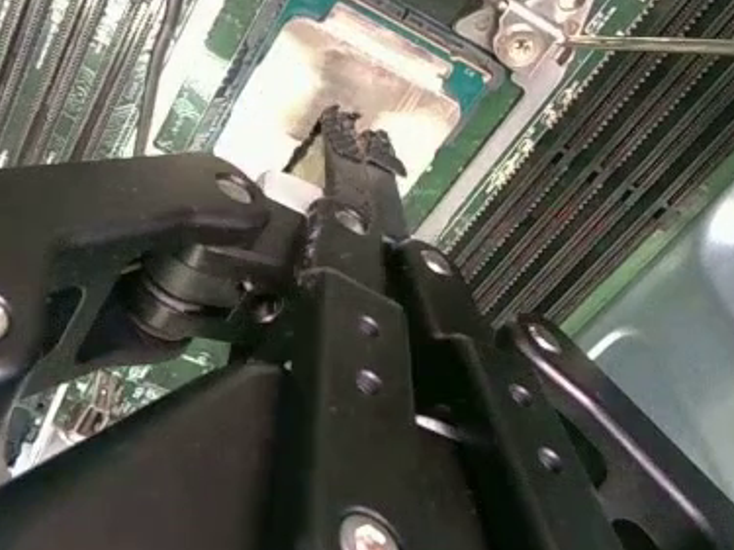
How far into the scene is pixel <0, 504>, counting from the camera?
5.7 cm
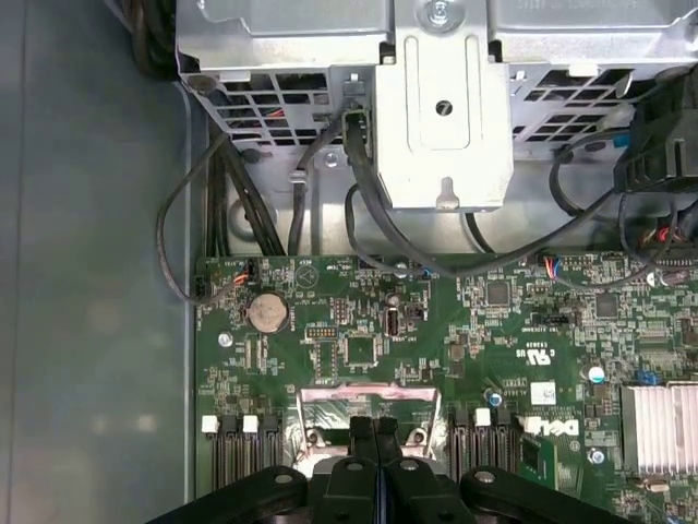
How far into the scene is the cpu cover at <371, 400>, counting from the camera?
22.4 cm
